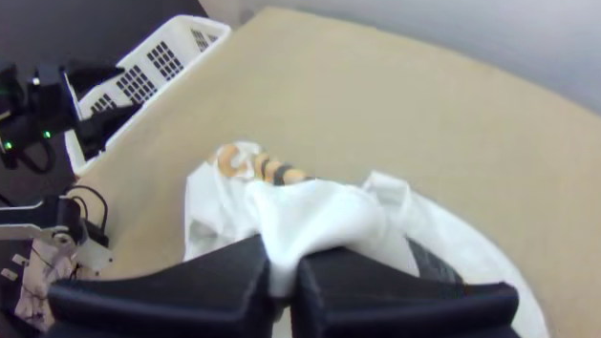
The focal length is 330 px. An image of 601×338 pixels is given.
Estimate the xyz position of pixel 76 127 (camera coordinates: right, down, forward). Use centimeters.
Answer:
(-27.6, -4.8, 33.6)

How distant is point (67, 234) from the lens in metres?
0.42

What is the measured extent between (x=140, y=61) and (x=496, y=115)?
1061 millimetres

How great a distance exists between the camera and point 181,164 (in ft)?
1.85

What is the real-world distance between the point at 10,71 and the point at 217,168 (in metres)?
0.30

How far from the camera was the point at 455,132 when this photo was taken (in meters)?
0.41

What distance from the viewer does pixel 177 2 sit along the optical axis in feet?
4.81

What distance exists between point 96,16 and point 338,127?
1.39 meters

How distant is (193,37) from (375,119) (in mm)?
803

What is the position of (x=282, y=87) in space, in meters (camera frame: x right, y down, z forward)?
(-0.033, -0.150, 0.589)

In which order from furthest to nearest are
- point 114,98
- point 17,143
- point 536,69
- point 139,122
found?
point 114,98 → point 139,122 → point 536,69 → point 17,143

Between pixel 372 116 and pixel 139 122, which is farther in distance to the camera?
pixel 139 122

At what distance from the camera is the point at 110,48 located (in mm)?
1326

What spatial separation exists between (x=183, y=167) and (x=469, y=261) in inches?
18.52

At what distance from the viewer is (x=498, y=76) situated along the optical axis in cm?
43.6

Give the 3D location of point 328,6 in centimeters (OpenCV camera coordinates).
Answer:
(8.2, -45.7, 84.2)

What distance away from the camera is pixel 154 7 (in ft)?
4.56

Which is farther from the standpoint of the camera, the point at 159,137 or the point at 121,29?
the point at 121,29

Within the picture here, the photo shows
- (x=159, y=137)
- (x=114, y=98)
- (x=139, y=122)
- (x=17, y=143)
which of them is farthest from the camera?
(x=114, y=98)

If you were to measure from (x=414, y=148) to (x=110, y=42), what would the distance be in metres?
1.51

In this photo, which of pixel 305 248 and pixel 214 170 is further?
pixel 214 170

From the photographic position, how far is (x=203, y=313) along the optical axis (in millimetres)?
38

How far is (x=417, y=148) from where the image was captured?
423mm
